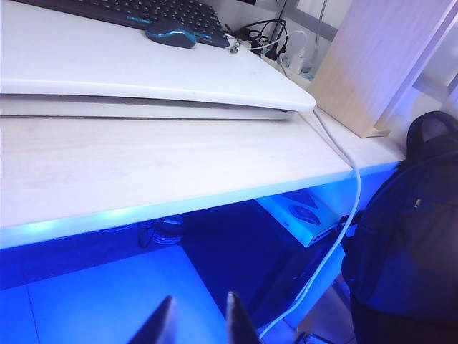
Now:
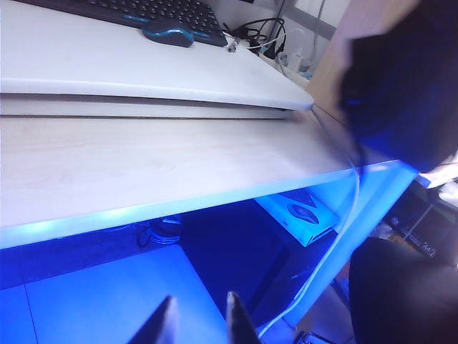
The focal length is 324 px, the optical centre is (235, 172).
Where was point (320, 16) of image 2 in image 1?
[322, 17]
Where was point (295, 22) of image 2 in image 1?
[296, 23]
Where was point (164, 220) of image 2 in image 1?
[165, 220]
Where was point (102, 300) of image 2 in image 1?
[104, 300]
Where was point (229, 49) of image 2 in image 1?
[231, 50]
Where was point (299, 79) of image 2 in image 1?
[301, 80]
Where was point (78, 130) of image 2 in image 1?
[81, 131]
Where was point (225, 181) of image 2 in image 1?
[227, 182]
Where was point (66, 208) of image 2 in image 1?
[69, 208]
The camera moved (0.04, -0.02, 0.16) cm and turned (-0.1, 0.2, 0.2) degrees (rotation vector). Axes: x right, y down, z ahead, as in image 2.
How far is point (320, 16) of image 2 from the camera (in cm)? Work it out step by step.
In image 1: (322, 17)
Lens distortion: small
Corrected for the turn = (322, 17) rotated by (0.1, -0.2, -0.2) degrees = (320, 16)
Shift in x = 320 - 320 = 0 px, too small to triangulate
Depth ~ 94.9 cm
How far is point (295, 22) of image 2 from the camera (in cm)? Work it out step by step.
In image 1: (296, 23)
Lens distortion: small
Corrected for the turn = (296, 23) rotated by (0.1, -0.2, -0.2) degrees = (294, 22)
Shift in x = 294 - 295 = -1 px, too small to triangulate
Depth ~ 101.1 cm
